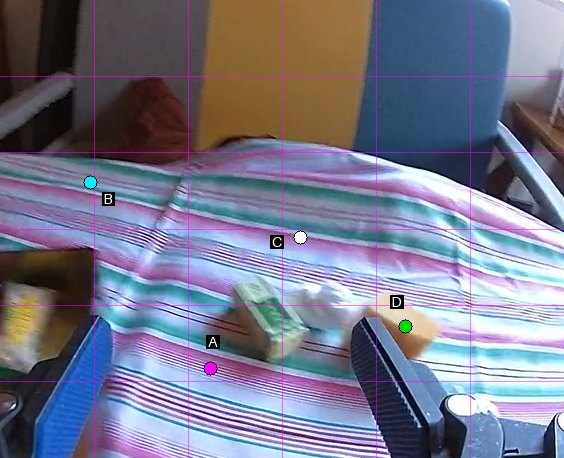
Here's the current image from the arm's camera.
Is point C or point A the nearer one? Point A.
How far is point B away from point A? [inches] 12.6 inches.
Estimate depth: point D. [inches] 12.5 inches.
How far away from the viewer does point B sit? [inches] 19.6 inches.
